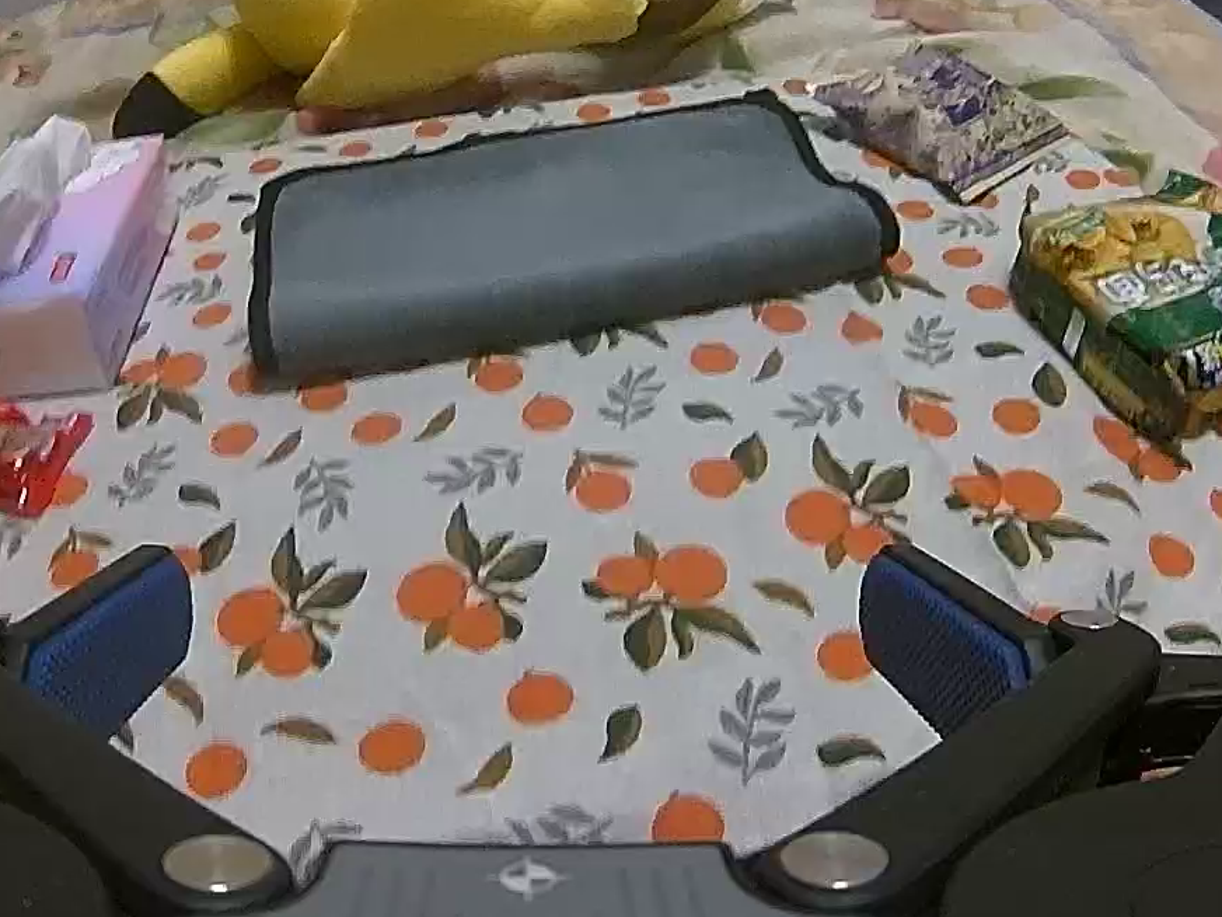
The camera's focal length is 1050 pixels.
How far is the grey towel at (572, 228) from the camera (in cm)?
52.4
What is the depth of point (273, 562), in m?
0.359
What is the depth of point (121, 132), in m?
0.704
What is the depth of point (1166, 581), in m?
0.309
